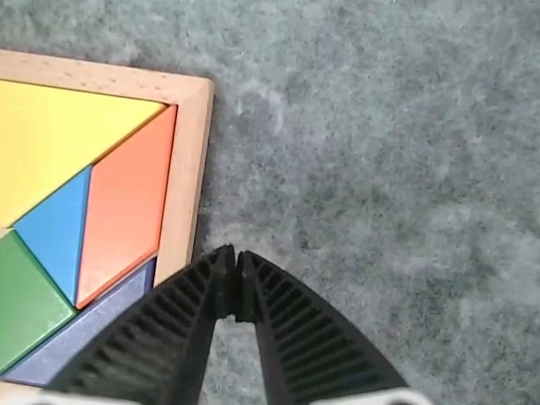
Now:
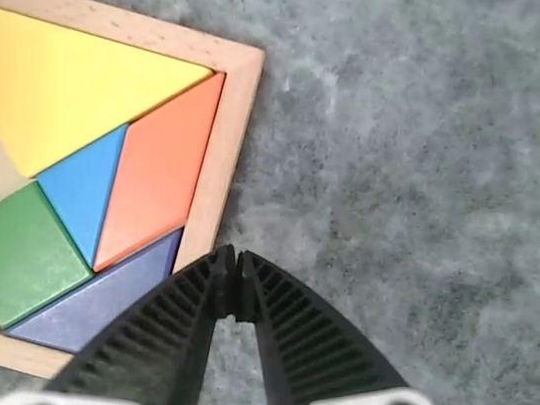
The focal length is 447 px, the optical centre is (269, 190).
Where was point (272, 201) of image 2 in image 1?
[240, 220]
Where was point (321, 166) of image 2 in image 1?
[283, 181]
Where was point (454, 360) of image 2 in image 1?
[441, 356]
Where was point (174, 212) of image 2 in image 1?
[146, 243]
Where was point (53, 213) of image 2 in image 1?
[32, 258]
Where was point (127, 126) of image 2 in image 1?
[92, 167]
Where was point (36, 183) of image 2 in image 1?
[14, 232]
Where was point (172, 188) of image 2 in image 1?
[140, 220]
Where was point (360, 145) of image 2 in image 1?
[318, 156]
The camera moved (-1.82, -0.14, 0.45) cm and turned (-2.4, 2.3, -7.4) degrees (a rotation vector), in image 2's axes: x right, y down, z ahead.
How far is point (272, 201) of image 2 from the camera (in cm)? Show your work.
In image 1: (240, 220)
Lens distortion: small
Corrected for the turn = (240, 220) rotated by (2.4, -2.3, 7.4) degrees = (220, 196)
Shift in x = 220 - 272 = -52 px
Pixels from centre = 220 - 269 = -49 px
Depth = (focal length * move right - pixels from centre * move ahead) / shift = (447 * (-1.82) - (-49) * 0.45) / (-52) = (-813.54 - (-22.05)) / (-52) = -791.49 / (-52) = 15.2 cm
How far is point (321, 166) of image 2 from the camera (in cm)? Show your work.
In image 1: (283, 181)
Lens distortion: small
Corrected for the turn = (283, 181) rotated by (2.4, -2.3, 7.4) degrees = (267, 163)
Shift in x = 267 - 321 = -54 px
Pixels from centre = 267 - 269 = -2 px
Depth = (focal length * move right - pixels from centre * move ahead) / shift = (447 * (-1.82) - (-2) * 0.45) / (-54) = (-813.54 - (-0.9)) / (-54) = -812.64 / (-54) = 15.0 cm
